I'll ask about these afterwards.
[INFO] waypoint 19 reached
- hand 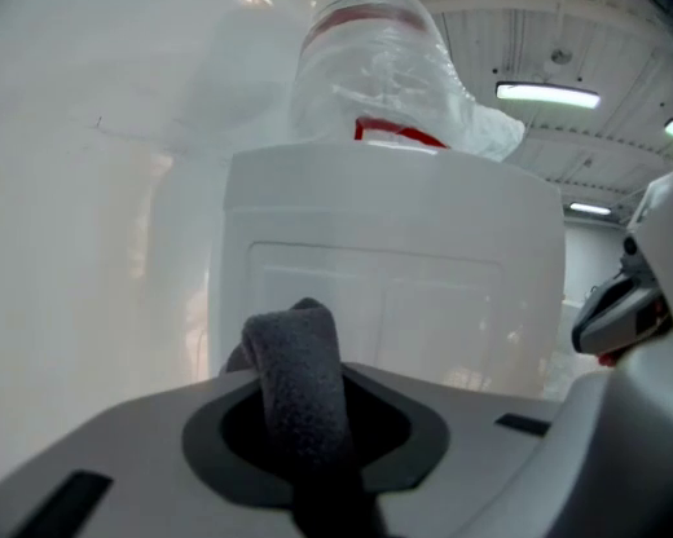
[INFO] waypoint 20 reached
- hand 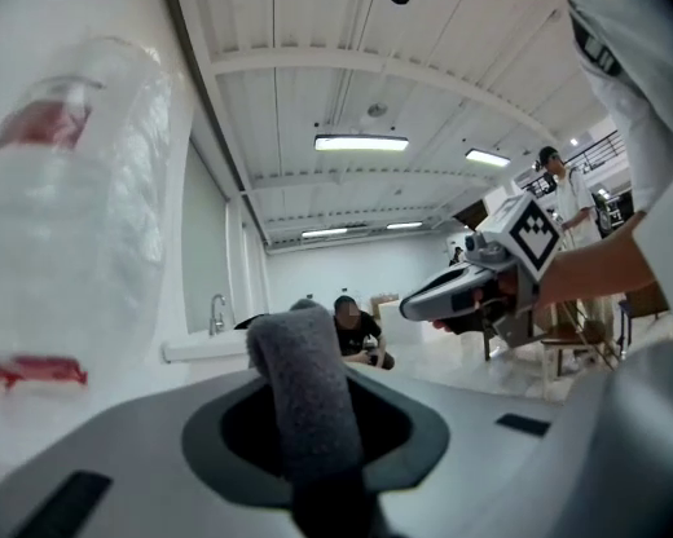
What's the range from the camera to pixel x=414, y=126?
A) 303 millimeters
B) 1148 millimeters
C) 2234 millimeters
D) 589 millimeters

C

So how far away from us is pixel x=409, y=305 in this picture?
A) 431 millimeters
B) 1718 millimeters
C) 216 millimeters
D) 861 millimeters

C

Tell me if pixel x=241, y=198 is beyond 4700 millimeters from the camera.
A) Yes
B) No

B

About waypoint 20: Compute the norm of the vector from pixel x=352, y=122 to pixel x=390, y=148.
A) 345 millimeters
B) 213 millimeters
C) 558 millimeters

C

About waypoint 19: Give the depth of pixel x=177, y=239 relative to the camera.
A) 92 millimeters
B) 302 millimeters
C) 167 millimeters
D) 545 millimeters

B

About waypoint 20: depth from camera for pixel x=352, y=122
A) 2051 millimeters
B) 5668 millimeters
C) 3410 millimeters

A

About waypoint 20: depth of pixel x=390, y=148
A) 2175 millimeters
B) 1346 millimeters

A

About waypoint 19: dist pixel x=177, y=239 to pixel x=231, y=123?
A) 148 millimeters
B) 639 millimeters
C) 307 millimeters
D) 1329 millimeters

C

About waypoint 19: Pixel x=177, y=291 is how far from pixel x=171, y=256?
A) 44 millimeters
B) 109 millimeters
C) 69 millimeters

C

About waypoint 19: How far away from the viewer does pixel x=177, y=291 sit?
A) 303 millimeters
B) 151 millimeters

A

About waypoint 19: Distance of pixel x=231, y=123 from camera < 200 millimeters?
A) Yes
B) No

B

